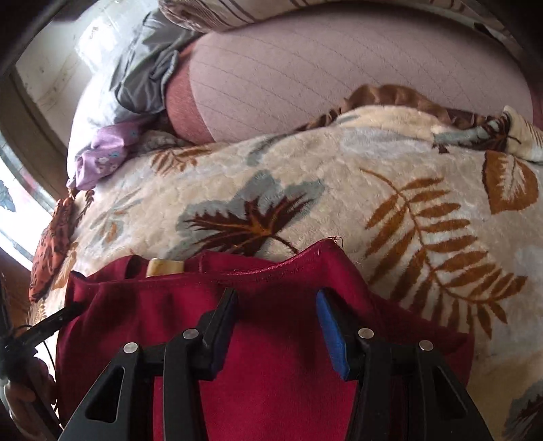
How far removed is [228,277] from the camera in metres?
0.13

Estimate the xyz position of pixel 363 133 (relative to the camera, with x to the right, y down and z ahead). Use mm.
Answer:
(105, -125, 204)

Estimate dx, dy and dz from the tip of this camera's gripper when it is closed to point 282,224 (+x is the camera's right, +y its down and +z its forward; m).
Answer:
(0.007, -0.051, 0.045)

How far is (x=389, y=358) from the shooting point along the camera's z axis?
5.8 centimetres

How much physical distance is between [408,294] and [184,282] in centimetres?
15.6

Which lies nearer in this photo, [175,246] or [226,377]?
[226,377]

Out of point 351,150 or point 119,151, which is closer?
point 351,150

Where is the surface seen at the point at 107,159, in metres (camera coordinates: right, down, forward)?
(-0.319, -0.157, 0.287)

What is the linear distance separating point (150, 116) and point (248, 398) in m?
0.48

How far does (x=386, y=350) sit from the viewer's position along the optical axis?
62 millimetres

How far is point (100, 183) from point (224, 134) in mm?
318

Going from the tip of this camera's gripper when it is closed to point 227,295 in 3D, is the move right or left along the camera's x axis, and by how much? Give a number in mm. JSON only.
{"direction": "left", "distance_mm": 26}

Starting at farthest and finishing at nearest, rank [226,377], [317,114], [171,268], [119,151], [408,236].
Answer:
[119,151] → [317,114] → [171,268] → [408,236] → [226,377]

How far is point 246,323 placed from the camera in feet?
0.40

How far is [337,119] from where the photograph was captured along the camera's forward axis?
0.772 feet

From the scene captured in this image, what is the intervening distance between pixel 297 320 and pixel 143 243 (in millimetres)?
204

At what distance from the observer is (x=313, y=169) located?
19.7 cm

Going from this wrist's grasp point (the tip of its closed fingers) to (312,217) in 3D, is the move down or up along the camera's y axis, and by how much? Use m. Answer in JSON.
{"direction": "up", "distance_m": 0.056}

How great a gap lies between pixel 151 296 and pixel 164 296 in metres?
0.01

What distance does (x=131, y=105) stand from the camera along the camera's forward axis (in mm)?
269

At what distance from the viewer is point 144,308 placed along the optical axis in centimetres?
14.3

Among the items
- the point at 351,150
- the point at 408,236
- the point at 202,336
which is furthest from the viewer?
the point at 351,150

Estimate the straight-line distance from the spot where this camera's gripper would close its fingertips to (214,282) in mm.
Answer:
42

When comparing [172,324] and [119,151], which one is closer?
[172,324]

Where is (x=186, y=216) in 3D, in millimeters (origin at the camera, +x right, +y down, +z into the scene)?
(-97, -27, 219)

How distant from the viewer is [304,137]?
0.23 metres

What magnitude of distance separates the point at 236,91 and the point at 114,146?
0.824ft
